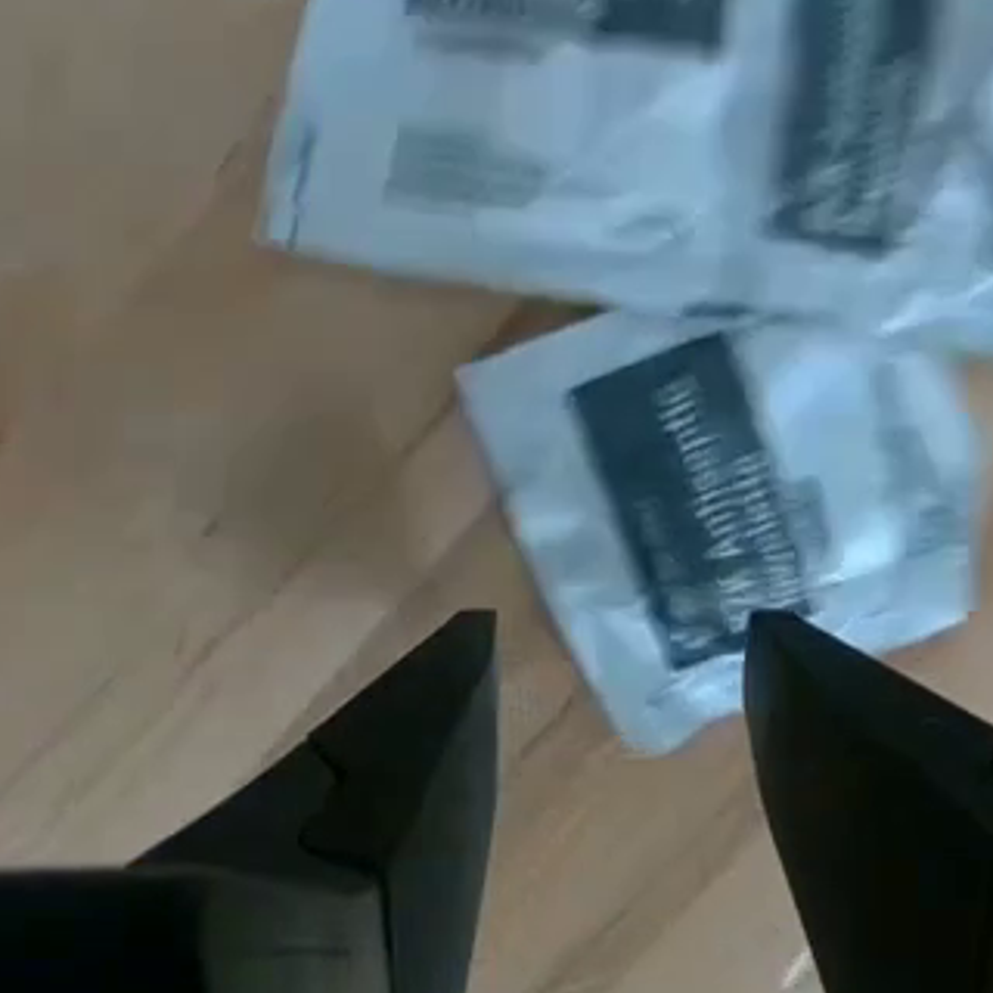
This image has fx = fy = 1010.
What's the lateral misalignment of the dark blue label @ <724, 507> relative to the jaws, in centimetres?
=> 1.1 centimetres to the right.
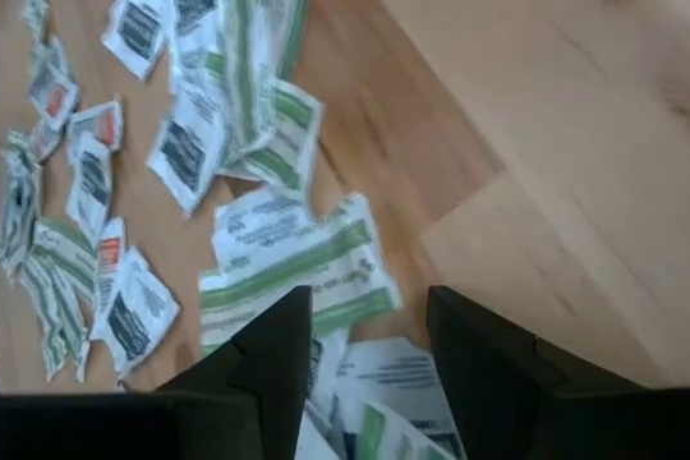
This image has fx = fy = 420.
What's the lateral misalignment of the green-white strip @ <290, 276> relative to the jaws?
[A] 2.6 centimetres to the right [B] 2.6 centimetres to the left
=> B
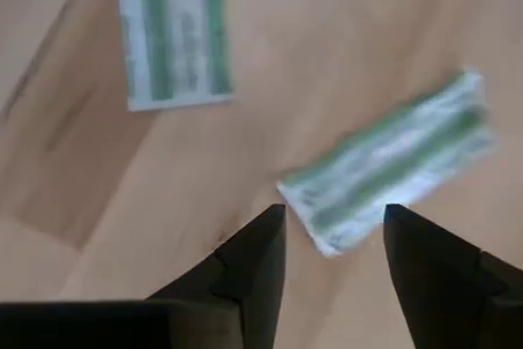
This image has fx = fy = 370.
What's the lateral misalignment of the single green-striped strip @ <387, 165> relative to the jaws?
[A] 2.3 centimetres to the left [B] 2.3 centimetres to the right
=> B
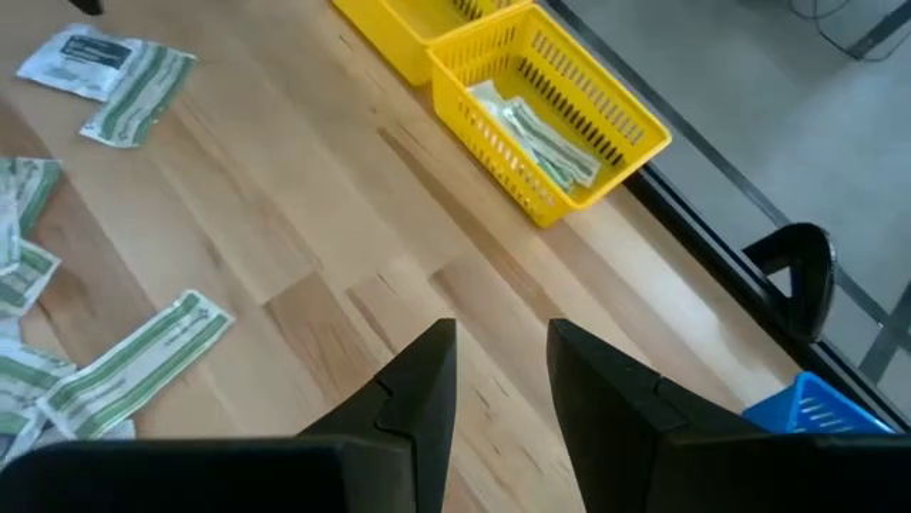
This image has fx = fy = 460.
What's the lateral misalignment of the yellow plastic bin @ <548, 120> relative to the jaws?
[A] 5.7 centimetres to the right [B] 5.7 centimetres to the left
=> A
